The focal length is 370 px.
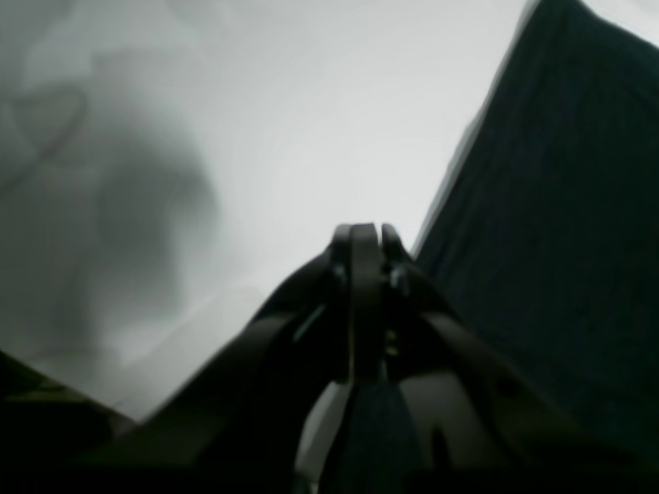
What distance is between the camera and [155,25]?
0.242 m

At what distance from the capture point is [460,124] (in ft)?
0.745

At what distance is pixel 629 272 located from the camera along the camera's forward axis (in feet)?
0.710

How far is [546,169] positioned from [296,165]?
0.156 metres

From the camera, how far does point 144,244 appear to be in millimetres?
217

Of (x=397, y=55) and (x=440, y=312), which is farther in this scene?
(x=397, y=55)

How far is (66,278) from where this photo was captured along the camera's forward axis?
21.4 centimetres

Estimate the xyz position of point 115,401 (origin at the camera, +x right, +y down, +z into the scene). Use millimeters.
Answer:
(-109, 79, 199)

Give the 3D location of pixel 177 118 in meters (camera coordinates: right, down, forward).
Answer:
(-0.090, -0.077, 0.231)

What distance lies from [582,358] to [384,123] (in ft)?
0.605

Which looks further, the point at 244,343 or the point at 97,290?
the point at 97,290

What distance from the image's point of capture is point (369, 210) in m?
0.218

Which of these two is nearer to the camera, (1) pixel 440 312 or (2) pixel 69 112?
(1) pixel 440 312

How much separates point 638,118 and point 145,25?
32.5 cm

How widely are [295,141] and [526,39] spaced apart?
0.556 ft

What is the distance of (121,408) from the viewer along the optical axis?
19.8cm

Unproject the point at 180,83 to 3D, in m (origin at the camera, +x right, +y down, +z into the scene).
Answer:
(-0.090, -0.099, 0.235)

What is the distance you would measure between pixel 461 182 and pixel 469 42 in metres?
0.099

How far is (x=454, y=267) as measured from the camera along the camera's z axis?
0.210 meters

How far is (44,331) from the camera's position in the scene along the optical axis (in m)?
0.208

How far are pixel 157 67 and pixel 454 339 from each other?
0.245 m
